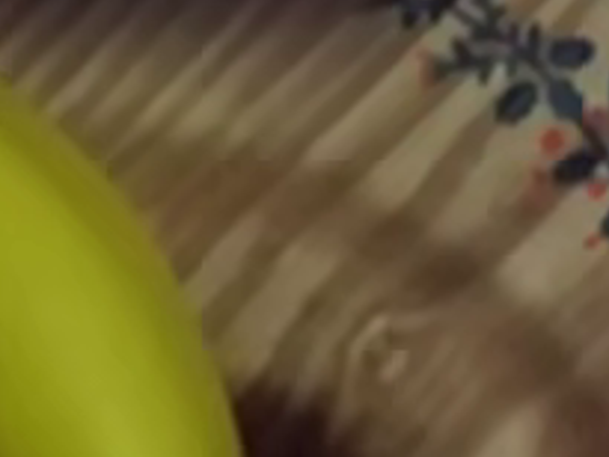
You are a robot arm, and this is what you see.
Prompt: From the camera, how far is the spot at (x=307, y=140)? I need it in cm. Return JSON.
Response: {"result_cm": 19.9}

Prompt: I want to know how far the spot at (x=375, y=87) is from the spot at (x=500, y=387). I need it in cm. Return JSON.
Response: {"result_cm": 6.0}

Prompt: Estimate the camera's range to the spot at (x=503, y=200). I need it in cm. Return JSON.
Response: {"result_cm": 20.9}

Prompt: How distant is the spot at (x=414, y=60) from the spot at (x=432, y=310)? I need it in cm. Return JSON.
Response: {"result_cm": 4.4}

